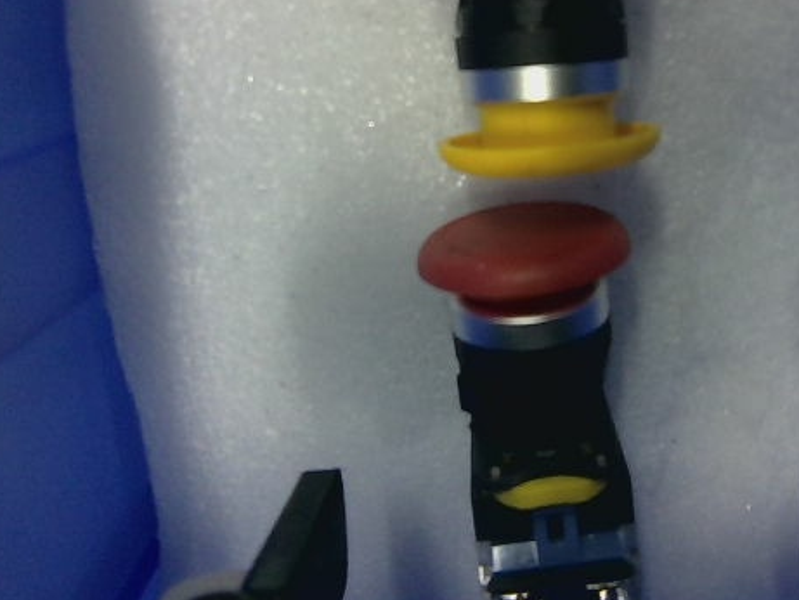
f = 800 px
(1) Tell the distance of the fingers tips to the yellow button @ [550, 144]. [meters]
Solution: approx 0.073 m
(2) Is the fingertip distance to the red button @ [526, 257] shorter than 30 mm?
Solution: no
